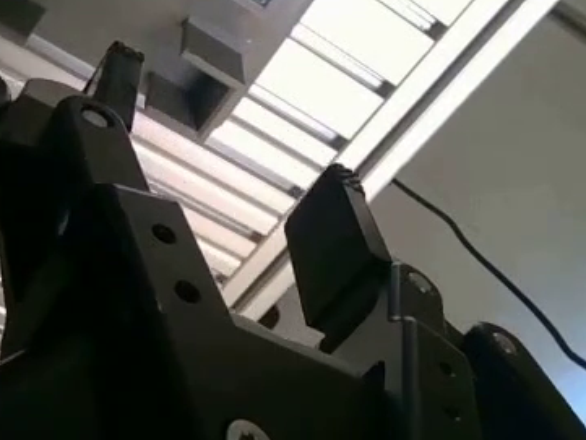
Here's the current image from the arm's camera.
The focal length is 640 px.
[request] Camera distance of the spot at column 481, row 10 (centimeters)? Digits only.
[reply] 32.7
[request] Camera distance of the spot at column 518, row 211 (centimeters)? Digits only.
[reply] 149.6
[request] Camera distance of the spot at column 478, row 119 (centimeters)? Digits only.
[reply] 133.5
[request] Camera distance of the spot at column 534, row 75 (centimeters)? Digits only.
[reply] 128.8
[request] Camera distance of the spot at column 31, row 69 (centimeters)? Digits only.
[reply] 31.4
